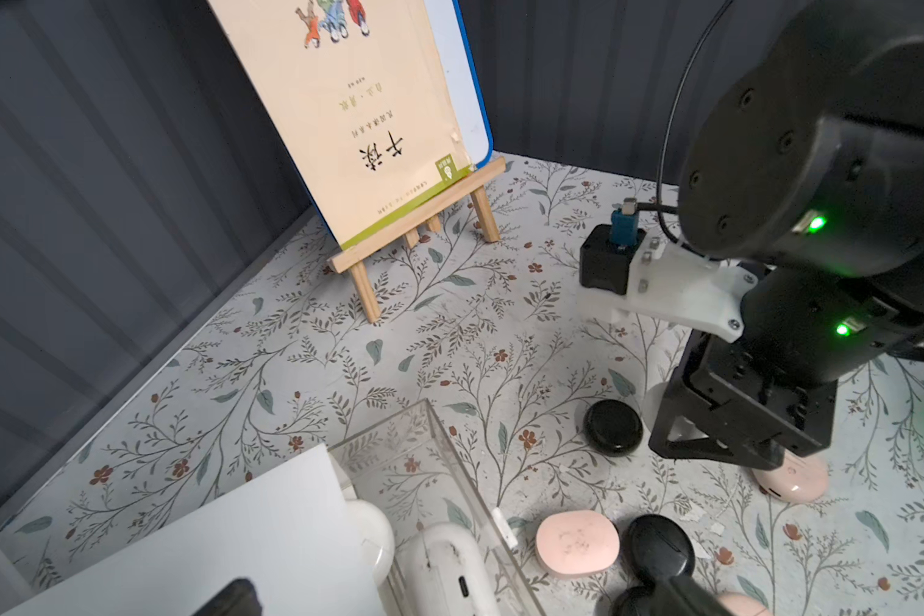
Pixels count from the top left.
[INFO] true length of the pink case at 578,544: 2 inches
